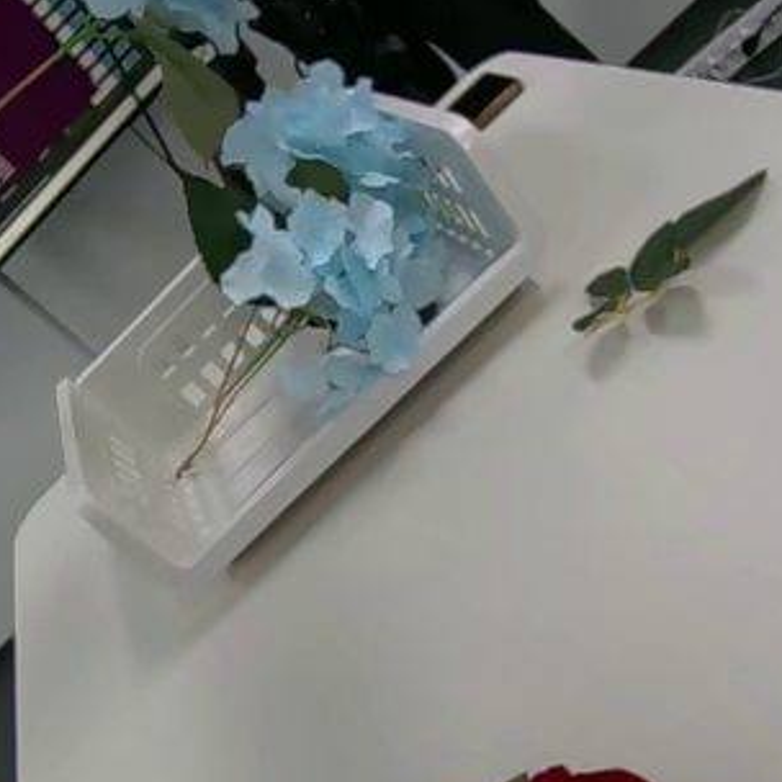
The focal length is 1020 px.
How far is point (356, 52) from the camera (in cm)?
109.1
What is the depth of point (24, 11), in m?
1.89
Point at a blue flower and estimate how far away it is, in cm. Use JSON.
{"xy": [273, 266], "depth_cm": 63.5}
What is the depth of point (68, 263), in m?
2.32
